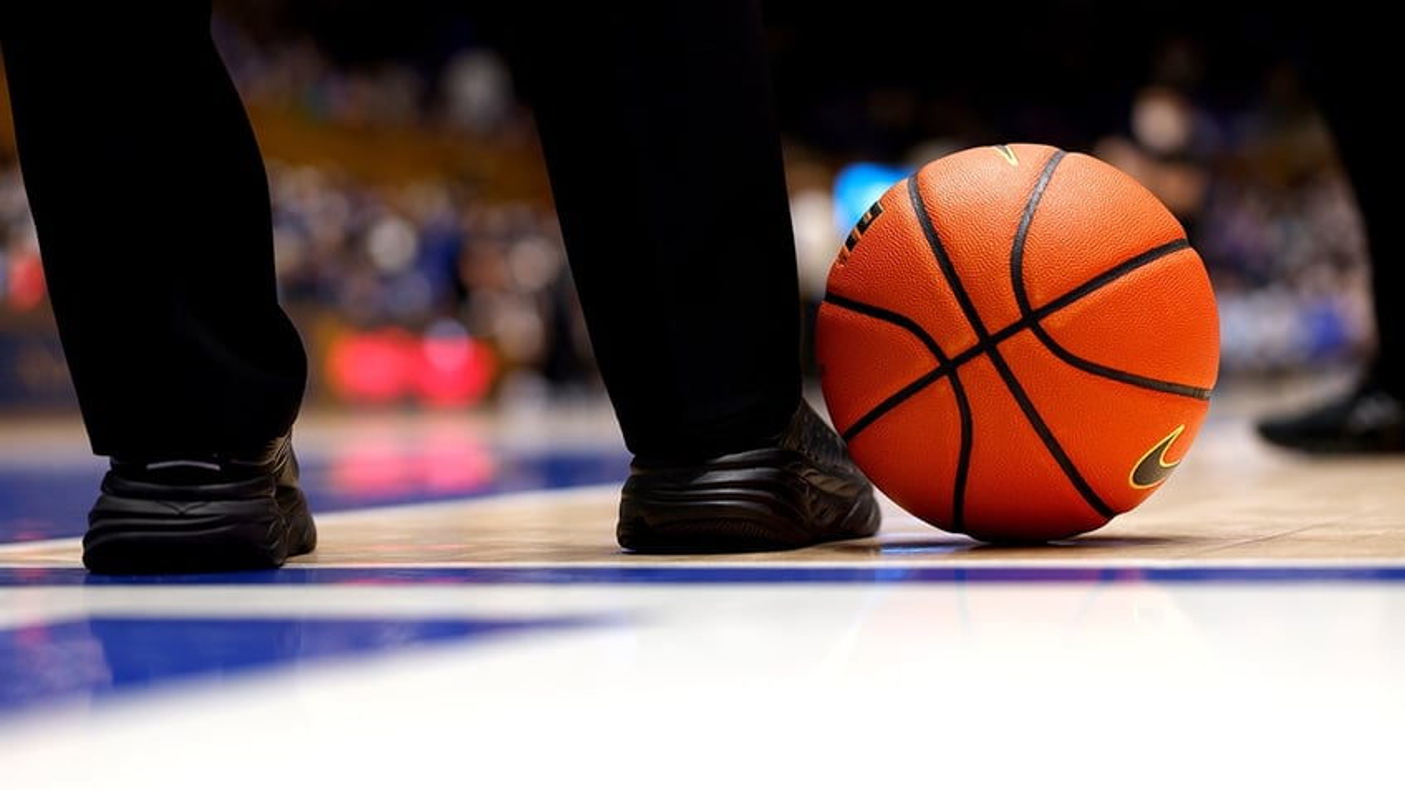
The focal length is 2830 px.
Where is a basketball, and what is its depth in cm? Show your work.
Location: (1016, 343)
Opposite edges: (817, 327), (1218, 360)
Size in the image = √((1218 − 817)² + (360 − 327)²) = 402 px
True size ≈ 24.5 cm
Depth = focal length × true size / size in the image = 2830 × 24.5 / 402 = 172.5 cm
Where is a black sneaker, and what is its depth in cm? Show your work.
Location: (751, 497)
Opposite edges: (622, 514), (867, 481)
Size in the image = √((867 − 622)² + (514 − 481)²) = 247 px
True size ≈ 14.9 cm
Depth = focal length × true size / size in the image = 2830 × 14.9 / 247 = 170.7 cm
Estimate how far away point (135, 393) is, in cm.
160.0
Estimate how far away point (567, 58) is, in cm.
165.3
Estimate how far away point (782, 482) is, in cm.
171.1
